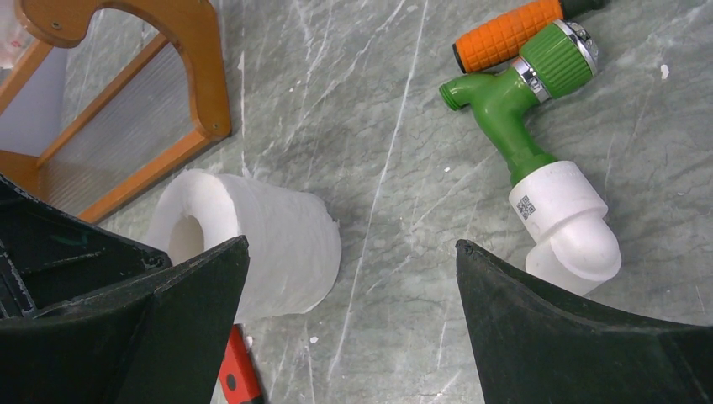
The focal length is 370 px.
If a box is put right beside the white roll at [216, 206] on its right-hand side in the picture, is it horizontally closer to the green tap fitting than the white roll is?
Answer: yes
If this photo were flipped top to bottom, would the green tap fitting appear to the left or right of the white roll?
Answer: right
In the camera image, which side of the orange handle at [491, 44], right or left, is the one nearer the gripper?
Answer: left
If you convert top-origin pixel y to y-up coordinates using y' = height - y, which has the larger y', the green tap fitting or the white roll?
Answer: the green tap fitting
